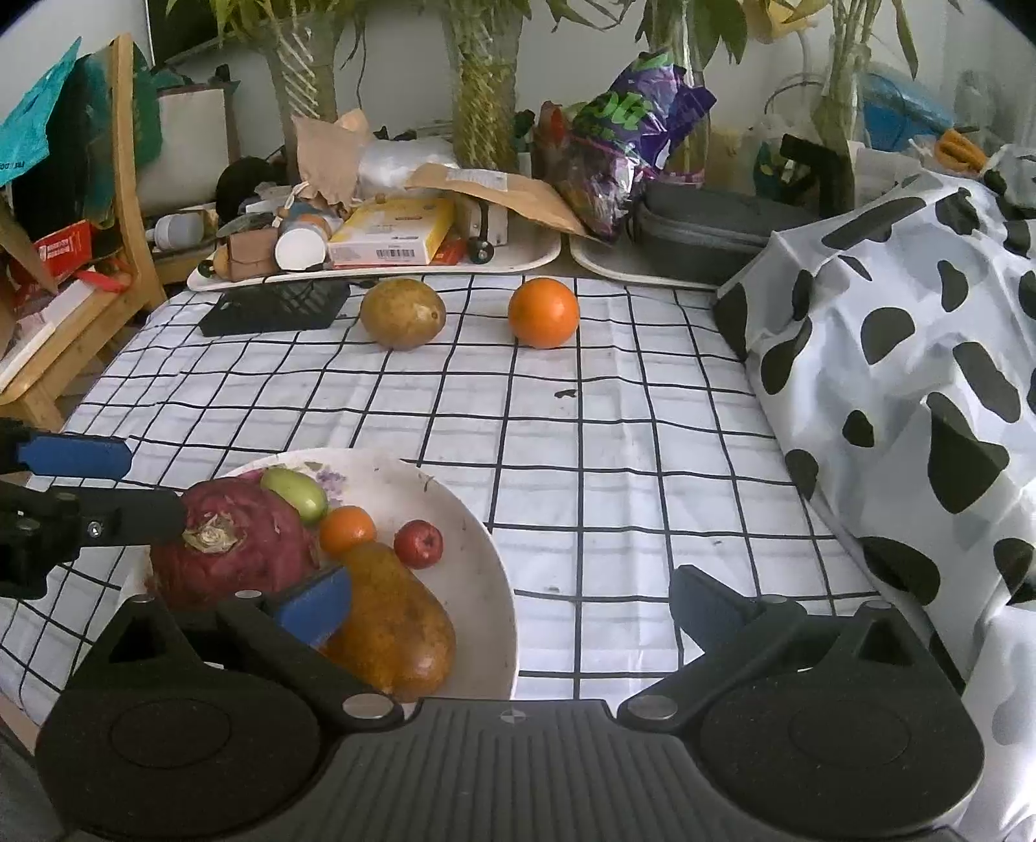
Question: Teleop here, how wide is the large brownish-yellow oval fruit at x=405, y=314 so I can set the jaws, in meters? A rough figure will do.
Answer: Roughly 0.06 meters.

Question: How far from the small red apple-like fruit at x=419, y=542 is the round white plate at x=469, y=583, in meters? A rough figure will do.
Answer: Roughly 0.03 meters.

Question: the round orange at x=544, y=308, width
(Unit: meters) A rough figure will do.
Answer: My estimate is 0.05 meters.

